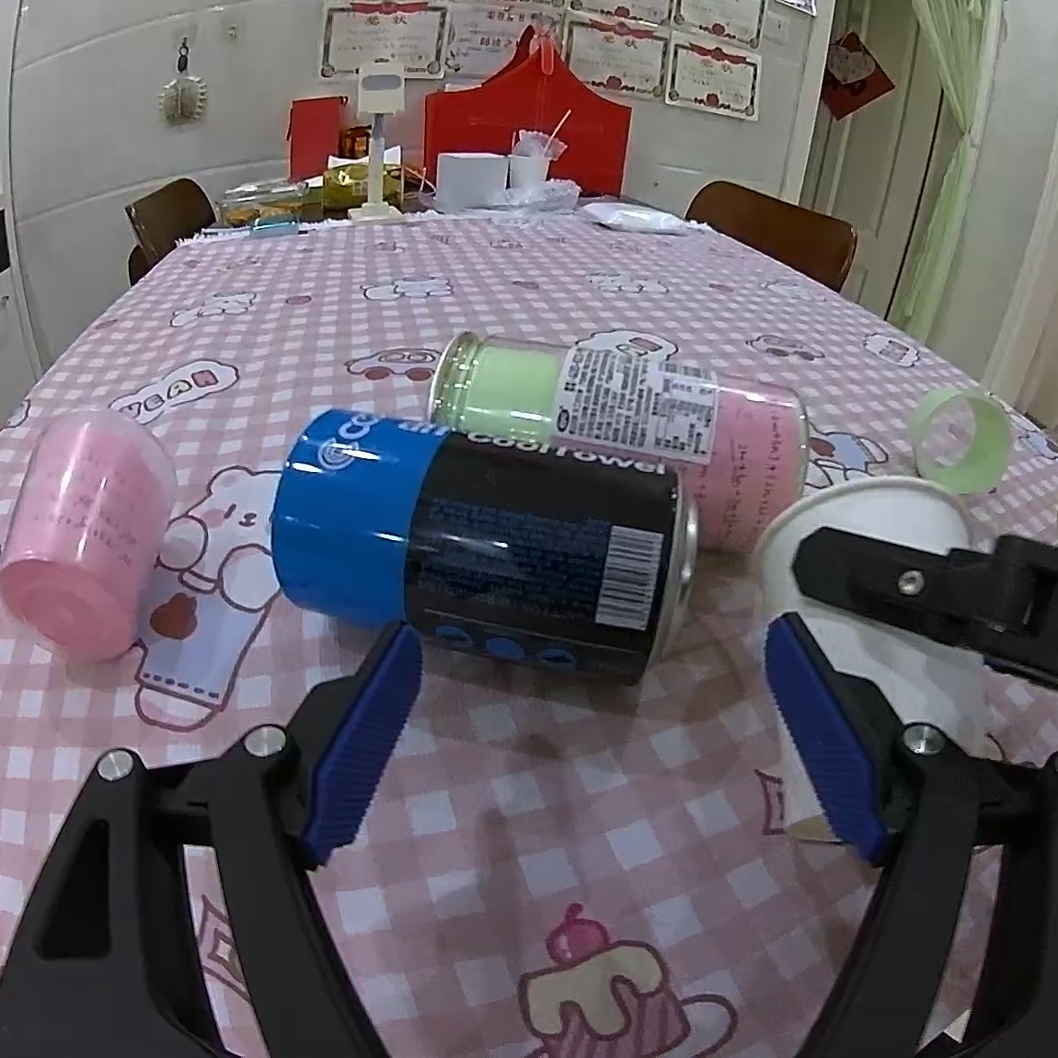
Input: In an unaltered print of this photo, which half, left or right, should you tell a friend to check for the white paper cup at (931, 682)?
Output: Right.
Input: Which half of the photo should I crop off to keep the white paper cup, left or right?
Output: Left.
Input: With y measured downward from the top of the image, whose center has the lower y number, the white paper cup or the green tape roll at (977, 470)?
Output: The green tape roll.
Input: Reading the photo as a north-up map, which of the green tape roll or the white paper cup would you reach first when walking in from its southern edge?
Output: The white paper cup.
